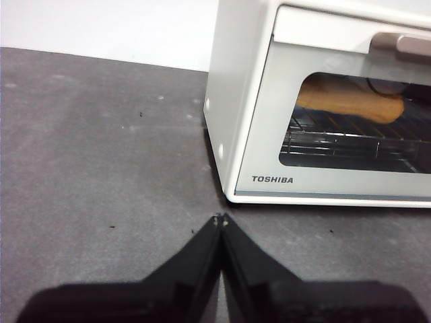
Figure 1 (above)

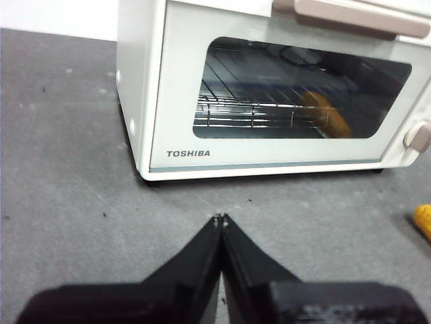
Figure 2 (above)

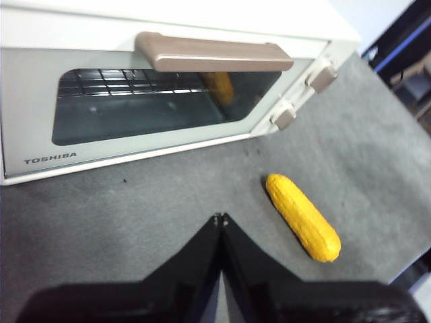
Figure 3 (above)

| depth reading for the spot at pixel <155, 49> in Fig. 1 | 703 mm |
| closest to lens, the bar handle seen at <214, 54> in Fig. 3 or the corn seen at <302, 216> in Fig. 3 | the bar handle |
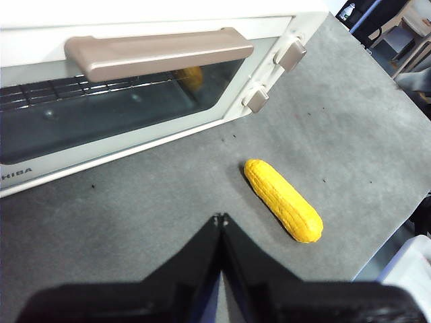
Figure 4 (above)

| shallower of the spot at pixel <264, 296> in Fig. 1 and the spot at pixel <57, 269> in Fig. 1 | the spot at pixel <264, 296> in Fig. 1 |
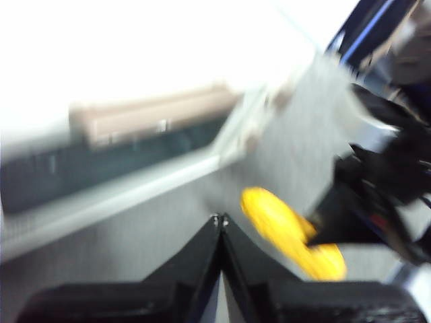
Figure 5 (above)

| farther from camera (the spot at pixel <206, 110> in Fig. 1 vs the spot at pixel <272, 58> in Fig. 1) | the spot at pixel <206, 110> in Fig. 1 |
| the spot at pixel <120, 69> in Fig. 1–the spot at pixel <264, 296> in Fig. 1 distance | 674 mm |
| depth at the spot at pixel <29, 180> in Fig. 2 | 283 mm |
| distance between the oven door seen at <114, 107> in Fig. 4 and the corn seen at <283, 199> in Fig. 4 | 231 mm |
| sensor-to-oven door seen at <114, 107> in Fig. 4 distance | 323 mm |
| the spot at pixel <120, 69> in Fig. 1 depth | 653 mm |
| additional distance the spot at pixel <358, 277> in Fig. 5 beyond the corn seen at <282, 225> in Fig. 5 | 164 mm |
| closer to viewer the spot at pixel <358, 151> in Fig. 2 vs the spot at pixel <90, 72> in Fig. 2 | the spot at pixel <358, 151> in Fig. 2 |
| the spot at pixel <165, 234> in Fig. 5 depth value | 372 mm |
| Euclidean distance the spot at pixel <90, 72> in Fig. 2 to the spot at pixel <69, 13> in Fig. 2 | 212 mm |
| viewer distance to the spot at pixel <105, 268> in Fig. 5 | 321 mm |
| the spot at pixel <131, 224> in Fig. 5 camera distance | 362 mm |
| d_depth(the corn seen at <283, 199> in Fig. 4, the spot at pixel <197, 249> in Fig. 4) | 299 mm |
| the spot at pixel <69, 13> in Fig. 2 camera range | 623 mm |
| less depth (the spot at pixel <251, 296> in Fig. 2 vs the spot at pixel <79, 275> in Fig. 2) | the spot at pixel <251, 296> in Fig. 2 |
